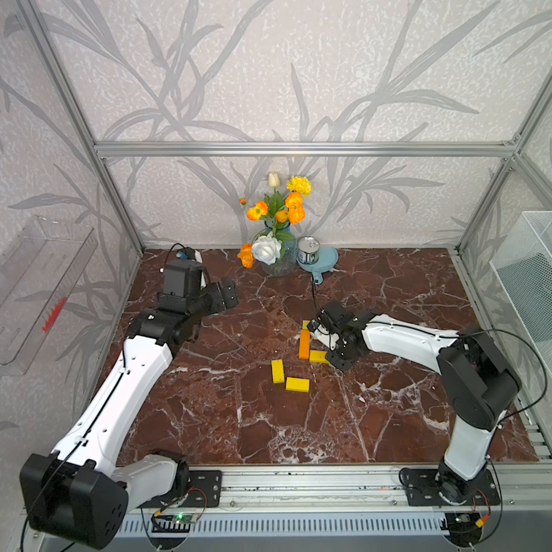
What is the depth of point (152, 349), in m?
0.500
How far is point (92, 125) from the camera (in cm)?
91.5
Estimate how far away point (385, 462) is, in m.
0.788
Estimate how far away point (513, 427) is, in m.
0.841
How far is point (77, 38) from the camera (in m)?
0.767
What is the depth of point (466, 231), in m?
1.205
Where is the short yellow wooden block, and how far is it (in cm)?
(293, 383), 90.3 cm
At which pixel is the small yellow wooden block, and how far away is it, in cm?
(277, 365), 93.1 cm
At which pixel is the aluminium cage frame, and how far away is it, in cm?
(107, 150), 95.1 cm
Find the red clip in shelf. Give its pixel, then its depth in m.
(55, 313), 0.669 m
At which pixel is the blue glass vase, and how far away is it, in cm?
(276, 230), 101.6 cm
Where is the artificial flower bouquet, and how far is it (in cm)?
(285, 205), 78.6 cm
